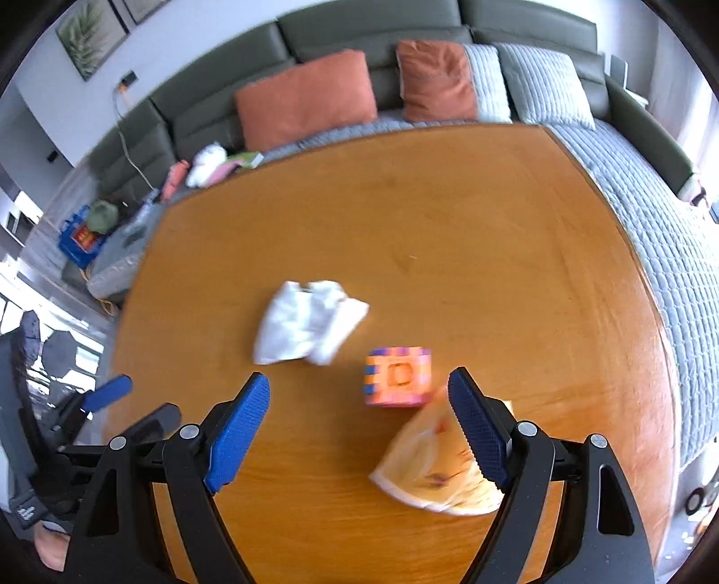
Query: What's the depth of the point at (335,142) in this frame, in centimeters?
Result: 40.6 cm from the camera.
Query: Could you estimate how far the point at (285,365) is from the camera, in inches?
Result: 9.8 in.
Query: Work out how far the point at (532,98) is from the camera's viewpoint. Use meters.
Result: I'd say 0.670 m.
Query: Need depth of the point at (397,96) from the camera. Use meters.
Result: 0.868 m, roughly.
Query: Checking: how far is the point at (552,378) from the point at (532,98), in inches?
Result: Somewhere around 43.1 in.
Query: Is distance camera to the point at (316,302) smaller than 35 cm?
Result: yes
